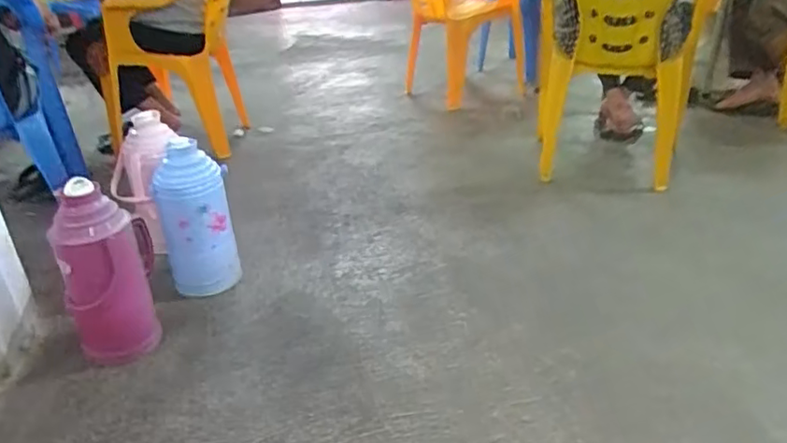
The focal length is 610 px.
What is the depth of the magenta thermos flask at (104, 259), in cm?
127.0
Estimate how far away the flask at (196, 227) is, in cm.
149.2
